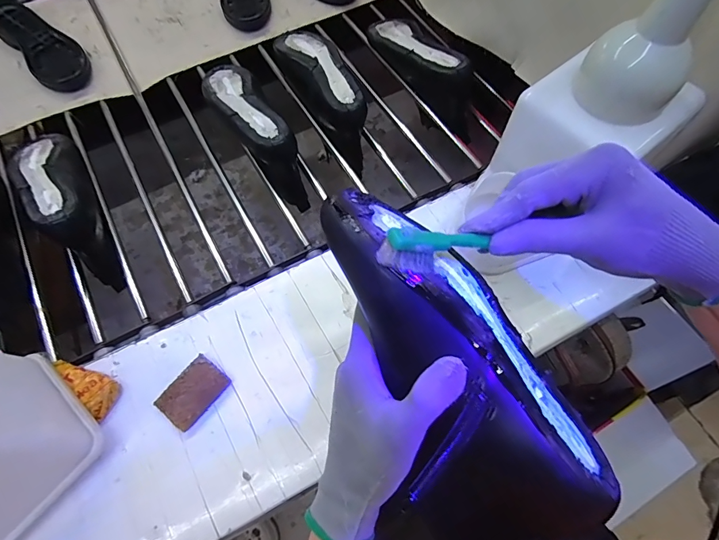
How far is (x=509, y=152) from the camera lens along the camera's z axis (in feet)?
1.539

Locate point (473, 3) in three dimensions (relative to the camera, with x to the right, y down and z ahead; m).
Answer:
(0.161, -0.377, 0.567)

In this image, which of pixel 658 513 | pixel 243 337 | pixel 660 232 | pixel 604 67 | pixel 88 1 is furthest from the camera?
pixel 658 513

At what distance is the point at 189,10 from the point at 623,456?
131.9 centimetres

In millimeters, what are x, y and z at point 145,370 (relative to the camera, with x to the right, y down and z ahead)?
(-245, 115, 460)

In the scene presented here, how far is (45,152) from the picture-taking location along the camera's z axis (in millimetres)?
570

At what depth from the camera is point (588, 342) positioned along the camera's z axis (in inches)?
36.09

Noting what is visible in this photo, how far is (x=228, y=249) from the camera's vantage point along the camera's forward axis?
74.8 cm

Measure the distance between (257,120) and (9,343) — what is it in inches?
17.14

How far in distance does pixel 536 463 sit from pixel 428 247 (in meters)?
0.132

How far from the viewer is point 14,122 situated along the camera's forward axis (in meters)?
0.667

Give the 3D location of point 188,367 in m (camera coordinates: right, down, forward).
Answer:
(-0.192, 0.110, 0.451)

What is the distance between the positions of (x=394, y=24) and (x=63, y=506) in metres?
0.805

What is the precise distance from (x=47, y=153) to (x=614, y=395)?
1.289 m

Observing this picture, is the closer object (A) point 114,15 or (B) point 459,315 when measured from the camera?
(B) point 459,315

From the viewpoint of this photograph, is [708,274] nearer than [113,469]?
Yes

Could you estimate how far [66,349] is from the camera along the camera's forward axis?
512 mm

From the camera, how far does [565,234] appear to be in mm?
236

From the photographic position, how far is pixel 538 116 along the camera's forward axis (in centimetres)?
42.3

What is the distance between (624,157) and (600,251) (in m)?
0.052

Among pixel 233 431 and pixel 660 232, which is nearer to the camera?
pixel 660 232

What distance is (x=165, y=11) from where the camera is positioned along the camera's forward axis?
30.97 inches

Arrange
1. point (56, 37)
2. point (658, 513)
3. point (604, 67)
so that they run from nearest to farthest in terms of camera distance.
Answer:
point (604, 67) → point (56, 37) → point (658, 513)
